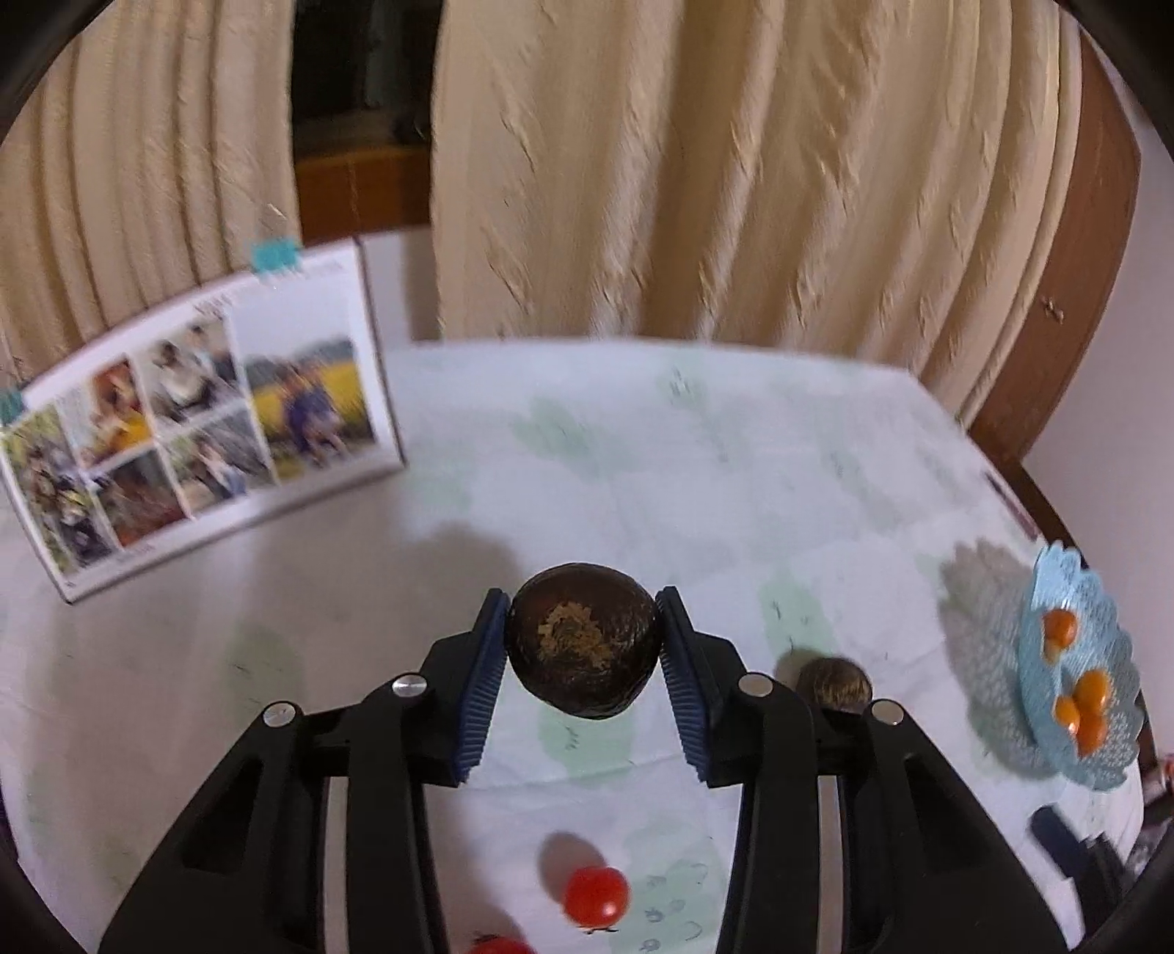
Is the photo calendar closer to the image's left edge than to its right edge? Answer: Yes
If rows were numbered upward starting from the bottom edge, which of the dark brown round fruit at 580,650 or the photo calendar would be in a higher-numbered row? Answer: The photo calendar
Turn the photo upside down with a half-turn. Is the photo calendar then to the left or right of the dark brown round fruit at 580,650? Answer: Right
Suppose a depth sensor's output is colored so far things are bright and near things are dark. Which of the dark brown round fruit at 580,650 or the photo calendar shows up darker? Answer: The dark brown round fruit
